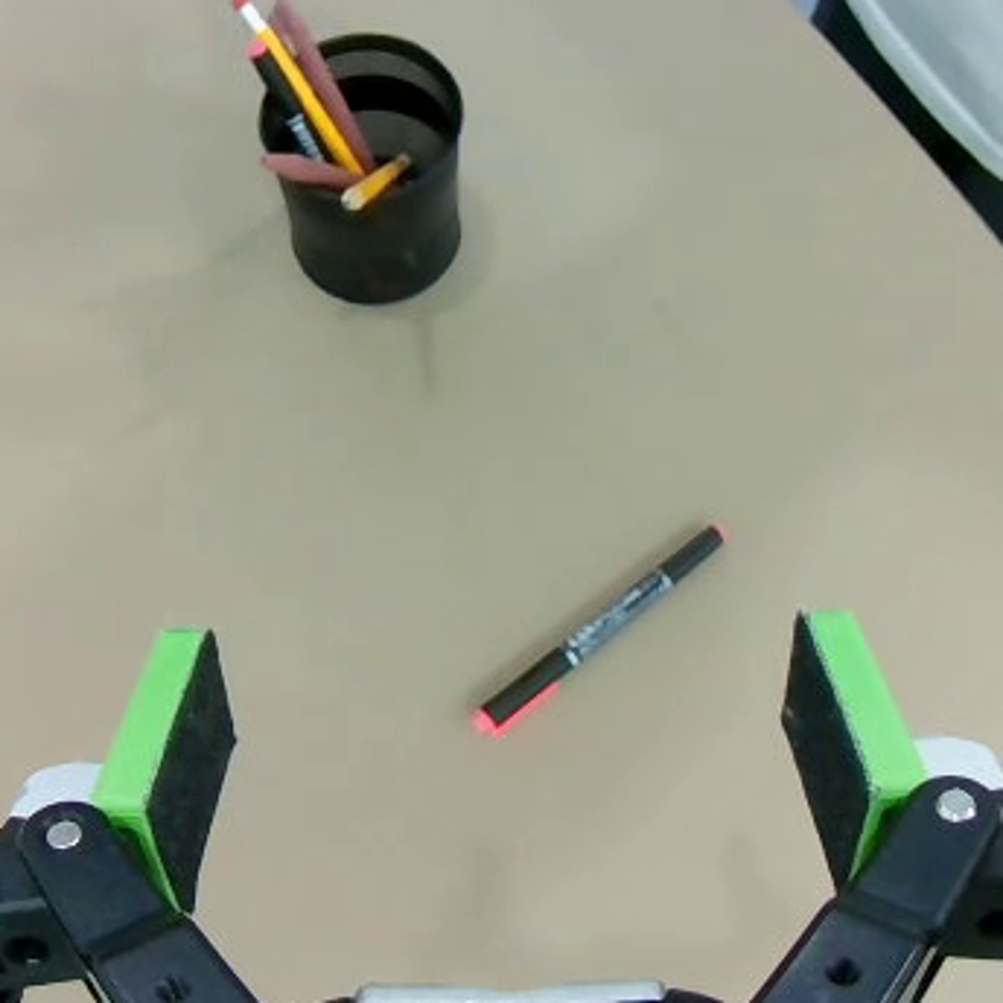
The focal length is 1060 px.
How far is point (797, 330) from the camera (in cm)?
49.4
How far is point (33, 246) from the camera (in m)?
0.50
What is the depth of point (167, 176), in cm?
51.6
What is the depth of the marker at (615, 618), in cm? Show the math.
Actual span ≈ 13.4 cm
Edge pixels: (479, 731), (722, 531)
Span in the image = √((722 − 479)² + (731 − 531)²) = 315 px
Depth = focal length × actual span ÷ span in the image = 1060 × 13.4 ÷ 315 = 45.1 cm
